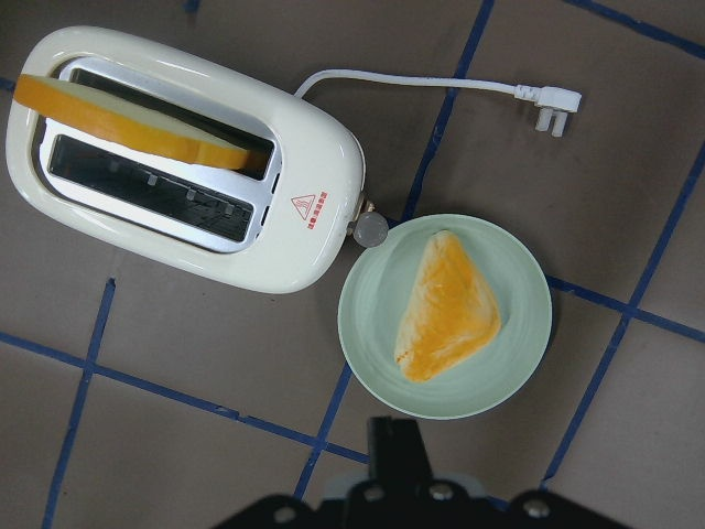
Query: How far away from the viewer does the point at [512, 152] sit?
(a) 158.1 cm (b) 86.3 cm (c) 289.6 cm (d) 47.1 cm
Result: (d) 47.1 cm
Query: Can you measure the point at [396, 366] to the point at [524, 343]?
(a) 24.7 cm (b) 12.7 cm (c) 48.1 cm (d) 6.5 cm
Result: (b) 12.7 cm
Query: Which is closest to the camera between the point at [17, 152] and the point at [541, 81]?
(a) the point at [541, 81] (b) the point at [17, 152]
Result: (b) the point at [17, 152]
